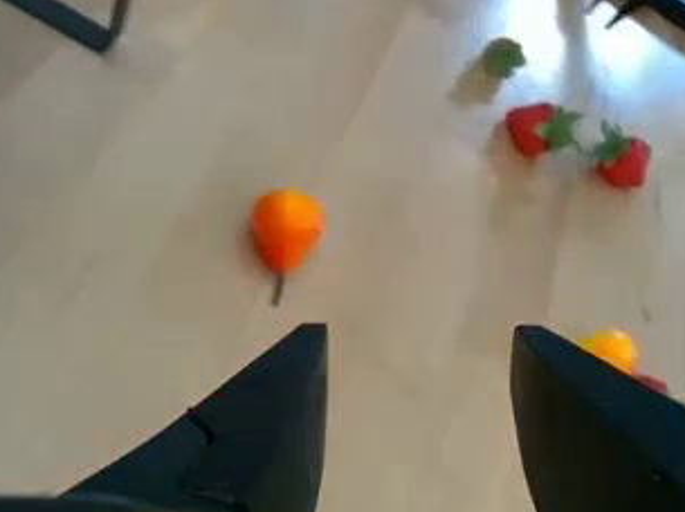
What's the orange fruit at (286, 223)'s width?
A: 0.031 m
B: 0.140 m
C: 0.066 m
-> A
